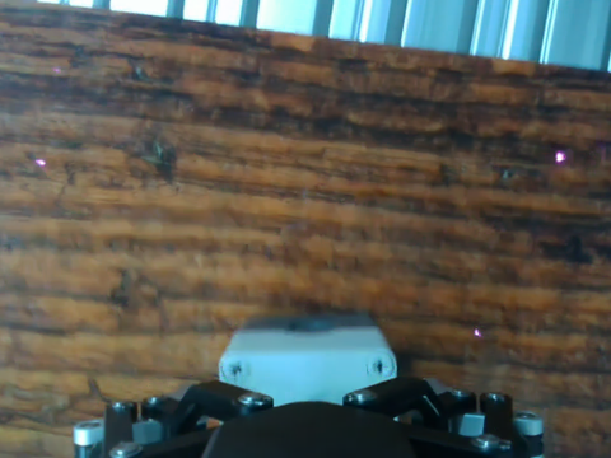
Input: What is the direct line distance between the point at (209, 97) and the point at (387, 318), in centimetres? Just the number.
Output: 15.8
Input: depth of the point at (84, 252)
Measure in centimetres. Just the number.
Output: 32.2
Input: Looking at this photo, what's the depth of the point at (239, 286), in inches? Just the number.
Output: 12.7
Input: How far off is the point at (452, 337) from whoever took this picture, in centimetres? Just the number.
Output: 32.4
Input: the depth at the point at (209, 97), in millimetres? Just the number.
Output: 318
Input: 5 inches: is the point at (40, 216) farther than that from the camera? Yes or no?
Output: yes
